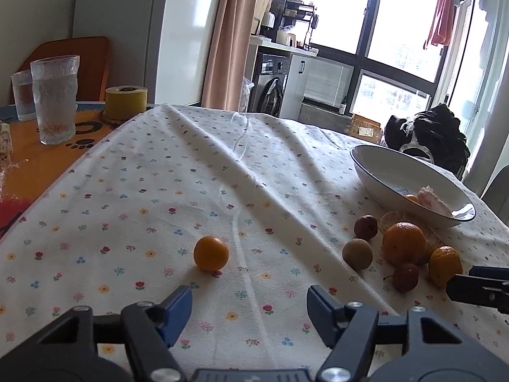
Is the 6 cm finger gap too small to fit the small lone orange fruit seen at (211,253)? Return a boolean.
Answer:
False
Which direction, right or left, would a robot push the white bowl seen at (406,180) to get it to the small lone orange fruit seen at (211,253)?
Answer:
Left.
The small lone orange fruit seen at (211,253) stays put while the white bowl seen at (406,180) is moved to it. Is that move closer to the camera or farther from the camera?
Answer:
Closer.
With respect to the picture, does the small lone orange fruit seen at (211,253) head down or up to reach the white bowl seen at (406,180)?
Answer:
Up.
